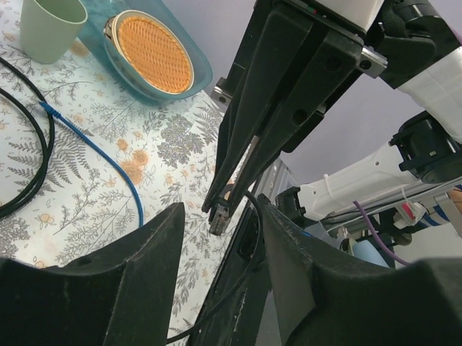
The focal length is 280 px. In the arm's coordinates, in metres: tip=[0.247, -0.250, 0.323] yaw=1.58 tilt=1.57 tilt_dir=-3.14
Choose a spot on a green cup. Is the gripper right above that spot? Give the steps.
Green cup: at (50, 27)
Spot straight below the gripper: (51, 313)
Offset right in the image ≈ -0.156 m
Offset up in the image ≈ 0.336 m
Image right, in the arm's axes = (cos(yaw), sin(yaw)) = (cos(1.58), sin(1.58)) = (-0.009, 1.000)
Image up, in the arm's axes = (-sin(yaw), cos(yaw)) = (-1.000, -0.009)
Move = offset right * image right + offset up * image up = -0.156 * (-0.009, 1.000) + 0.336 * (-1.000, -0.009) = (-0.335, -0.159) m
Goal = tip + move = (0.247, -0.250) + (-0.335, -0.159) = (-0.088, -0.409) m
Distance to move = sqrt((-0.335)^2 + (-0.159)^2) = 0.371 m
Lined up (within 0.02 m)? 0.371 >= 0.02, so no
